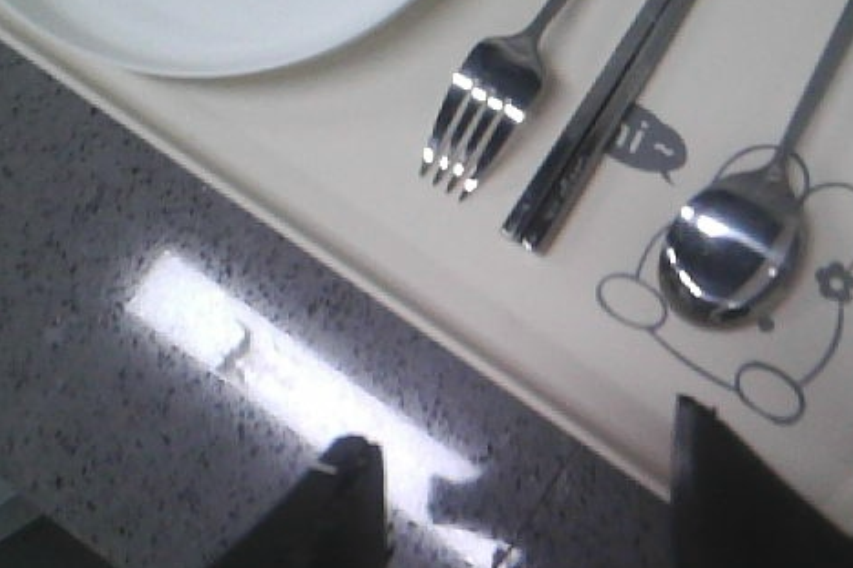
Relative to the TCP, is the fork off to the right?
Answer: No.
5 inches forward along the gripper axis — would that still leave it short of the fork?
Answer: Yes.
